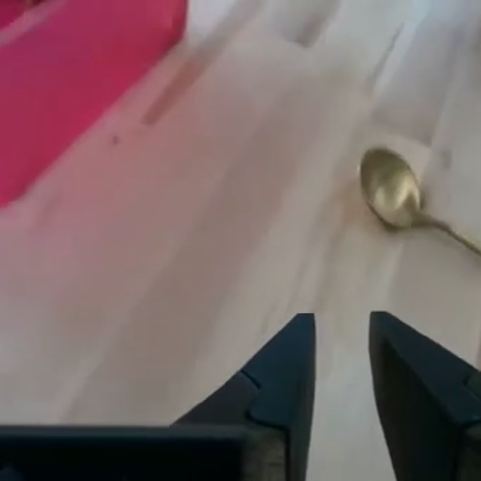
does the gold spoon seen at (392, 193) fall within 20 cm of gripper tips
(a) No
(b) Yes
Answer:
b
